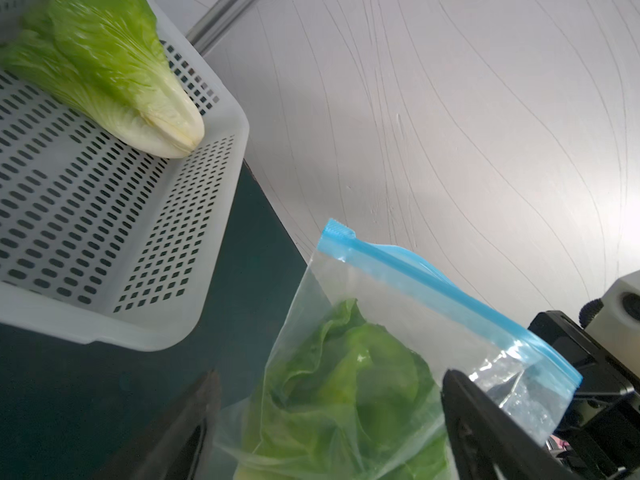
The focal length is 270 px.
Operator: I need the approach-axis distance from the fingertips to the white basket seen at column 89, row 225. I need it in cm. Roughly is fine. Format: JSON
Robot: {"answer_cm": 17}
Operator: is the white basket seen at column 89, row 225 left of the jaws
Format: JSON
Robot: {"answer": true}
